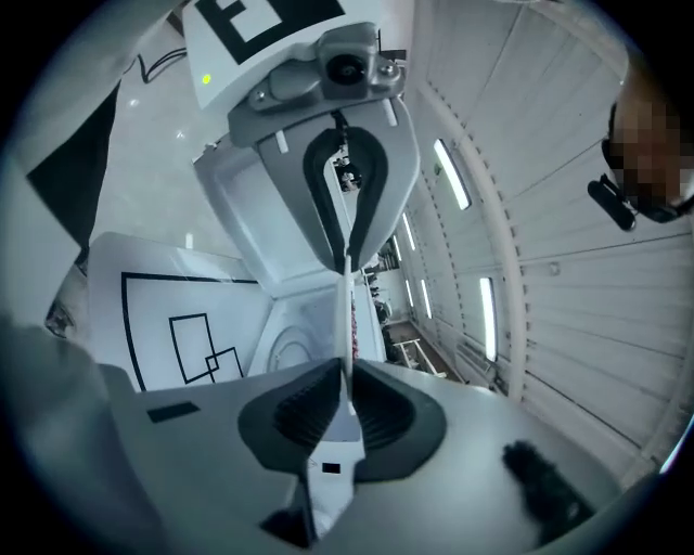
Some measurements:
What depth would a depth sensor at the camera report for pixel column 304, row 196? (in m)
Approx. 0.09m.

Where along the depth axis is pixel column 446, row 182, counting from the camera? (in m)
Approx. 2.60m.

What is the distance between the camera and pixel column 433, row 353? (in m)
Approx. 3.95m.

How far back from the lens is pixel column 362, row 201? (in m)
Approx. 0.10m.

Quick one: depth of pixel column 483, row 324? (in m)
Approx. 2.43m.

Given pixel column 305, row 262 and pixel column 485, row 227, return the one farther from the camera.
Pixel column 485, row 227.

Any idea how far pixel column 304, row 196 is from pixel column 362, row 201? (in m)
Approx. 0.04m.

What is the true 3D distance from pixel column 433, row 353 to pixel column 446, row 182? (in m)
Approx. 4.12m.

